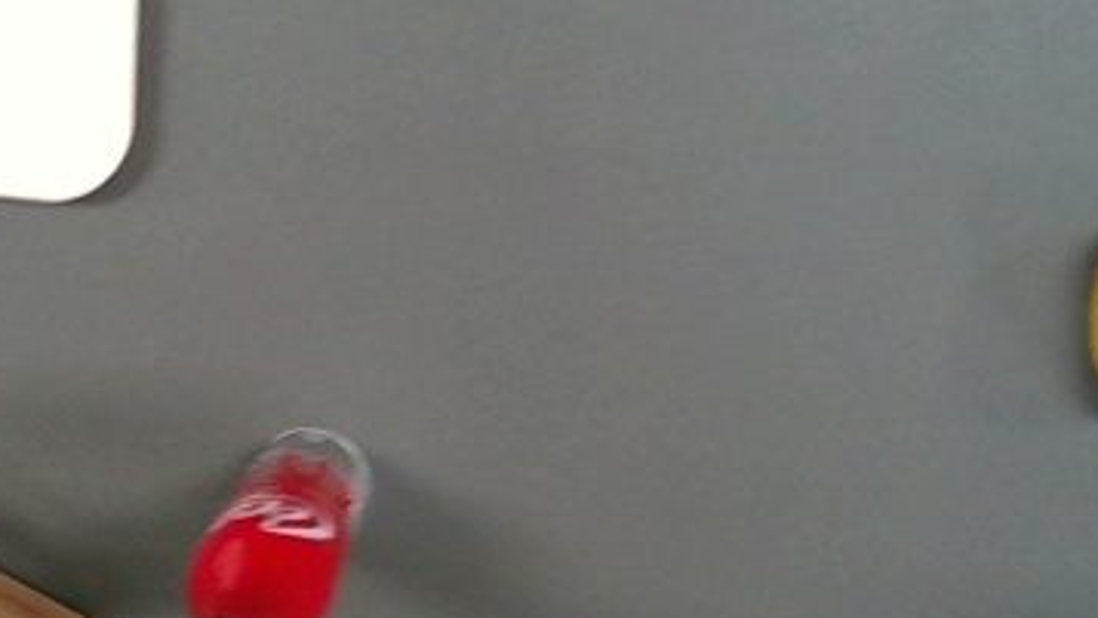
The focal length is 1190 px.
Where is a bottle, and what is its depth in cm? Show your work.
Position in the image: (266, 570)
Opposite edges: (198, 548), (327, 612)
Apparent size = sqrt((327 - 198)**2 + (612 - 548)**2) = 144 px
Actual size ~ 5.1 cm
Depth = focal length * actual size / apparent size = 1190 * 5.1 / 144 = 42.1 cm
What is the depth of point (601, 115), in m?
0.484
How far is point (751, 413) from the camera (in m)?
0.512
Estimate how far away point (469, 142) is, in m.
0.490
